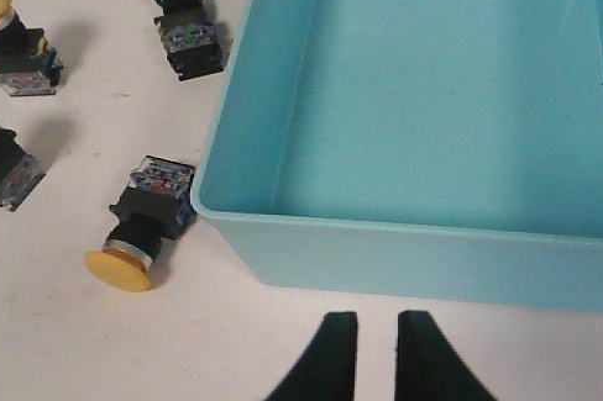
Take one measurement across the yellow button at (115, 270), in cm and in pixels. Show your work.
Real size ≈ 3.8 cm
Opposite edges: (85, 255), (149, 287)
Apparent size = √((149 - 85)² + (287 - 255)²) = 72 px
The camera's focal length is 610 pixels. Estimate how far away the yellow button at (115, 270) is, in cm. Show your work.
Distance = focal length × real size / apparent size = 610 × 3.8 / 72 = 32.2 cm
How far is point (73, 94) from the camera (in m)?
0.433
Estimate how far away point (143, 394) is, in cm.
32.7
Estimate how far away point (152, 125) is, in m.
0.418
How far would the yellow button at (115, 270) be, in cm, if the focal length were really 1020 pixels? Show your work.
Distance = focal length × real size / apparent size = 1020 × 3.8 / 72 = 53.8 cm
